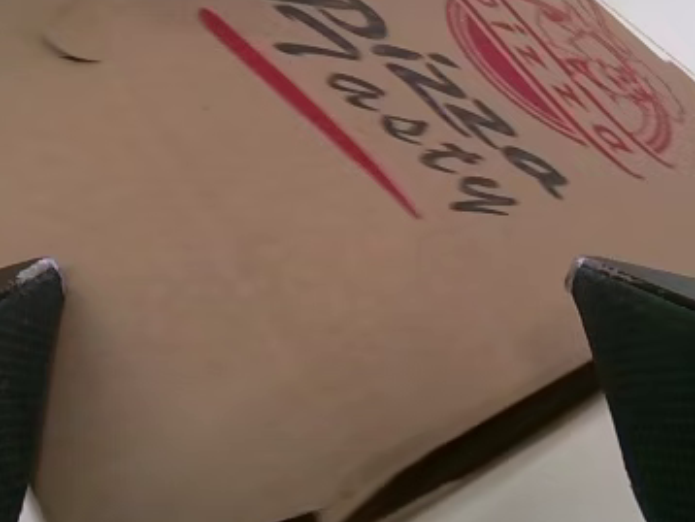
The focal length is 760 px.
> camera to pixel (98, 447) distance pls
Its depth is about 9.1 cm.
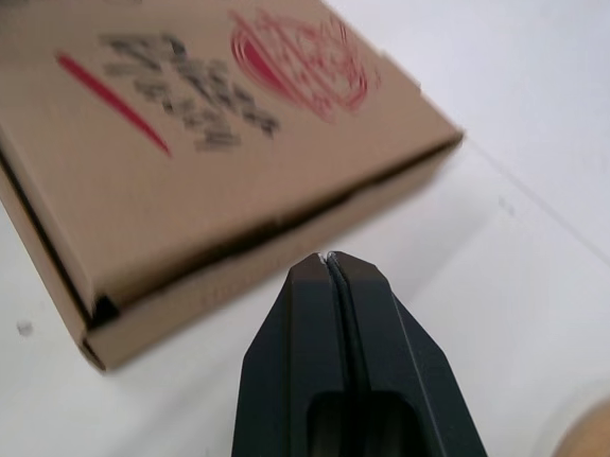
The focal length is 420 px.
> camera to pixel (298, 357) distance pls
Its depth is about 6.2 cm.
